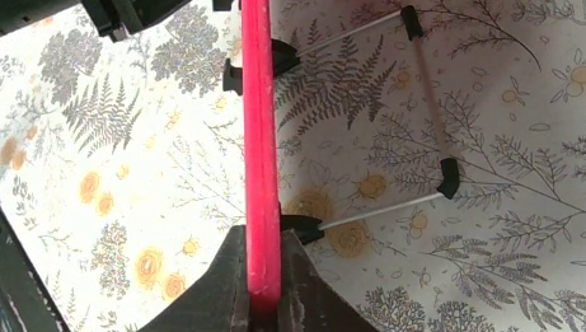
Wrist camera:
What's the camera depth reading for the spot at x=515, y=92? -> about 35.1 centimeters
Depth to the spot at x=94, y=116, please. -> about 62.0 centimeters
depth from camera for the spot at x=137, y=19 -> about 35.1 centimeters
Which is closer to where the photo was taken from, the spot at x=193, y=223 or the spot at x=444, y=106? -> the spot at x=444, y=106
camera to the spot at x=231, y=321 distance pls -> about 8.5 centimeters
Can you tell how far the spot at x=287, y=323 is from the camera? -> about 8.8 centimeters
